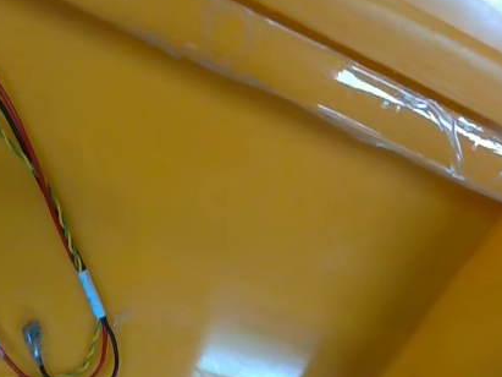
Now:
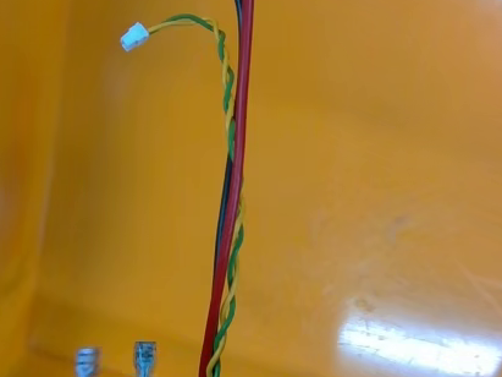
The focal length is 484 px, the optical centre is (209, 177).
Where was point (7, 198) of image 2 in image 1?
out of view
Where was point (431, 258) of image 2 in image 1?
[160, 351]
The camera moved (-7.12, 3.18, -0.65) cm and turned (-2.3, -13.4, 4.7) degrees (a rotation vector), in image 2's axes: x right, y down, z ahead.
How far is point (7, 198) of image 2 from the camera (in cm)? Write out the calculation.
In image 1: out of view, so can't triangulate
Depth by eye ~ 21.0 cm
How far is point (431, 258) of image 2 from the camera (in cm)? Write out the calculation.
In image 1: (160, 351)
Lens distortion: small
Corrected for the turn = (160, 351) rotated by (2.3, 13.4, -4.7) degrees = (287, 329)
Shift in x = 287 - 431 = -144 px
Pixels from centre = 287 - 209 = 78 px
Depth = (focal length * move right - pixels from centre * move ahead) / shift = (484 * (-7.12) - 78 * (-0.65)) / (-144) = (-3446.08 - (-50.7)) / (-144) = -3395.38 / (-144) = 23.6 cm
